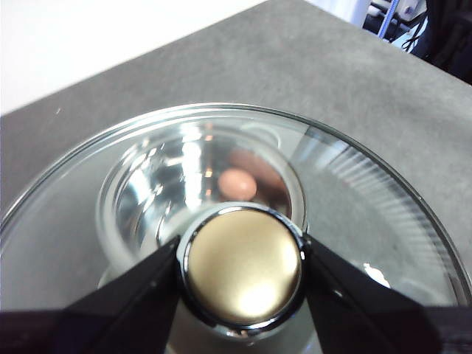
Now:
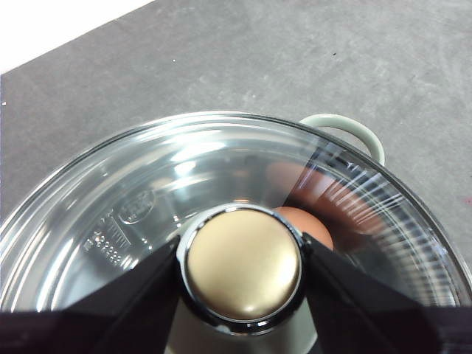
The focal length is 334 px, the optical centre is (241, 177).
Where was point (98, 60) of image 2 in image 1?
[121, 86]
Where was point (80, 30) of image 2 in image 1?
[108, 65]
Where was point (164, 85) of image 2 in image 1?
[165, 104]
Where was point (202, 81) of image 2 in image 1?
[190, 103]
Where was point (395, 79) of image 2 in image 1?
[316, 107]
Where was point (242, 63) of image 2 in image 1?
[217, 92]
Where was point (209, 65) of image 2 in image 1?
[195, 93]
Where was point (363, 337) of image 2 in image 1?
on the gripper
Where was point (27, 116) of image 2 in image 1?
[75, 119]
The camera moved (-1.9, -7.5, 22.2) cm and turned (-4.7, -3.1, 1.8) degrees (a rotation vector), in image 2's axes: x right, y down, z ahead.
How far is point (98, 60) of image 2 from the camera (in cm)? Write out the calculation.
Match in image 1: (121, 86)
Lens distortion: small
Without the rotation = (121, 86) rotated by (4.7, 3.1, -1.8) degrees = (135, 61)
Parallax in x = 135 - 98 = 37 px
Pixels from centre = 135 - 241 = -106 px
Depth = (focal length · move right - pixels from centre · move ahead) / parallax = (334 · (-1.9) - (-106) · 22.2) / 37 = (-634.6 - (-2353.2)) / 37 = 1718.6 / 37 = 46.4 cm
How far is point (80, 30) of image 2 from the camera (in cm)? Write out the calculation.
Match in image 1: (108, 65)
Lens distortion: small
Without the rotation = (108, 65) rotated by (4.7, 3.1, -1.8) degrees = (121, 40)
Parallax in x = 121 - 80 = 41 px
Pixels from centre = 121 - 241 = -120 px
Depth = (focal length · move right - pixels from centre · move ahead) / parallax = (334 · (-1.9) - (-120) · 22.2) / 41 = (-634.6 - (-2664)) / 41 = 2029.4 / 41 = 49.5 cm
